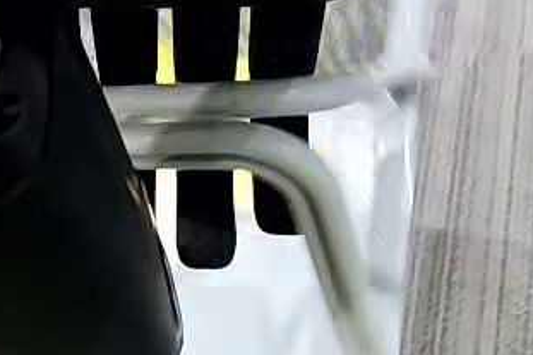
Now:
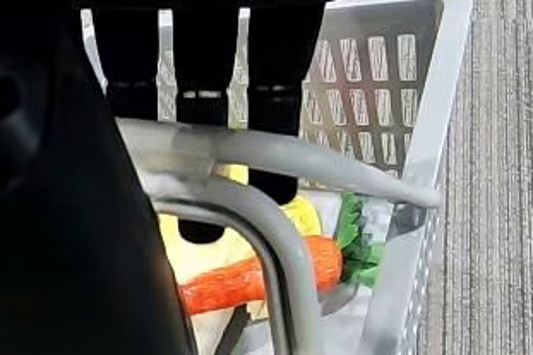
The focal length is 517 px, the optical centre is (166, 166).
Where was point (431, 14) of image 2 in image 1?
moved
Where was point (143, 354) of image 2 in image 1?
on the gripper
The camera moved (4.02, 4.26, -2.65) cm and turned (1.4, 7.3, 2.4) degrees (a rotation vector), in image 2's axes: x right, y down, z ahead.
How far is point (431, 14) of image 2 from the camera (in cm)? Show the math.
Match in image 1: it moved, so can't triangulate
Depth ≈ 32.2 cm
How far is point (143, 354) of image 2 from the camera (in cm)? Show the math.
Match in image 1: it moves with the camera, so can't triangulate
Depth ≈ 8.4 cm
